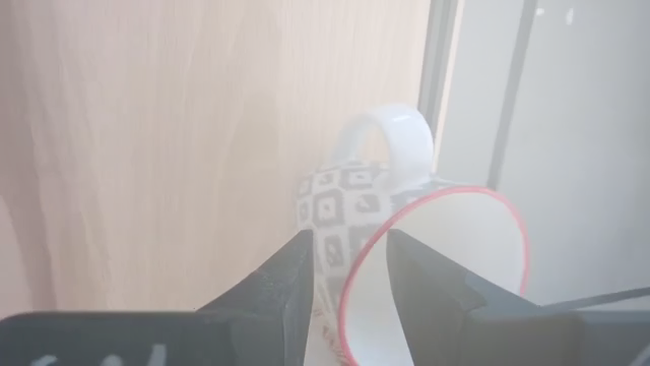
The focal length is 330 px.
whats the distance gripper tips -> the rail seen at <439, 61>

about 18.8 cm

